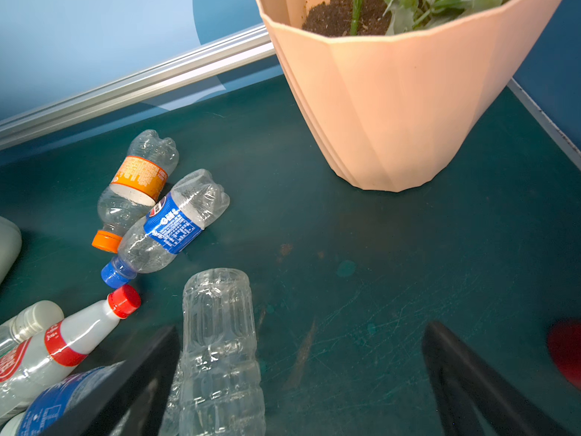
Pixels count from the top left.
Question: To crop this photo so the flowerpot stays in but the back orange bottle at (x=135, y=182) is cut off, which side should I trim from, left or right?
Answer: Left.

Question: Moving the back orange bottle at (x=135, y=182) and the flowerpot only sideways so that one eclipses the other as seen from the camera, which gets eclipsed, the flowerpot or the back orange bottle at (x=135, y=182)?
Answer: The back orange bottle.

Question: To approach the back orange bottle at (x=135, y=182) from the side away from the flowerpot, do I come in from the left or right, in the camera view?
Answer: Left.

Question: Trimming the picture strip by strip from its bottom, does the flowerpot survive longer than the back orange bottle at (x=135, y=182)?
Answer: Yes.

Question: In a depth image where larger numbers mean farther from the camera, which would have the smaller value, the back orange bottle at (x=135, y=182) or the flowerpot?
Answer: The flowerpot.

